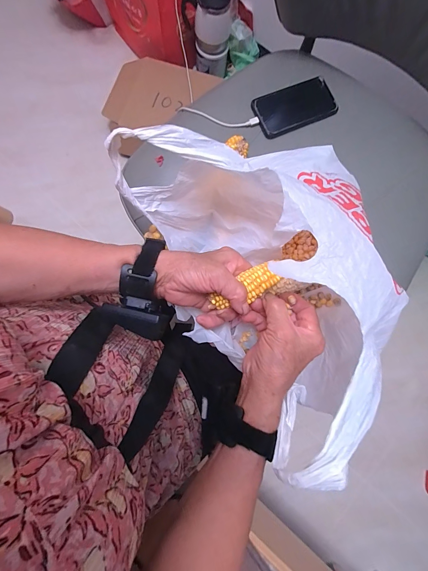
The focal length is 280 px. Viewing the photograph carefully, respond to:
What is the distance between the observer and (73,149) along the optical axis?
0.90 metres

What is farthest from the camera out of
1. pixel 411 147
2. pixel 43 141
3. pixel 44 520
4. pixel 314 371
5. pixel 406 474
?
pixel 43 141

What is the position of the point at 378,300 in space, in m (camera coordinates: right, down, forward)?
(0.138, 0.012, 0.232)

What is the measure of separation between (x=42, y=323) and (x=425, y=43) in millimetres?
612

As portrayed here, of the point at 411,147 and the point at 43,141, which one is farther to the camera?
the point at 43,141

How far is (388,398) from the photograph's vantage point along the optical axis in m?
0.84

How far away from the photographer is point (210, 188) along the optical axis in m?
0.37

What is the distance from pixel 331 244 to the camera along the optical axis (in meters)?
0.23

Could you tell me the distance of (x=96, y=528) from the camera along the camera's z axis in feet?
0.56

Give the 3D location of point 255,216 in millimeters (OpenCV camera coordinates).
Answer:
(55, -91, 364)

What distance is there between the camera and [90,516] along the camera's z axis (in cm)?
17.2

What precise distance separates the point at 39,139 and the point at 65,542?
1070mm

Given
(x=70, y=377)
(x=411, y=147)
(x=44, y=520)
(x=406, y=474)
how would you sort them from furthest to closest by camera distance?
(x=406, y=474) → (x=411, y=147) → (x=70, y=377) → (x=44, y=520)

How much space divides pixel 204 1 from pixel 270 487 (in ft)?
4.25

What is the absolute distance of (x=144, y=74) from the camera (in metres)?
0.87

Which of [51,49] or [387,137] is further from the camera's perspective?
[51,49]

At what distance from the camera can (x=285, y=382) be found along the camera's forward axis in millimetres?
267

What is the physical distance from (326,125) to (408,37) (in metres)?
0.15

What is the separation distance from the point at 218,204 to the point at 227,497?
32.0 centimetres

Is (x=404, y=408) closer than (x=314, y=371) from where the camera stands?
No

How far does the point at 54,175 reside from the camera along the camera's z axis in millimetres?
915

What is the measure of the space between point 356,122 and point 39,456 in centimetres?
58.0

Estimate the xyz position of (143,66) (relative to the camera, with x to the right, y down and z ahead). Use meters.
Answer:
(-0.223, -0.696, 0.873)
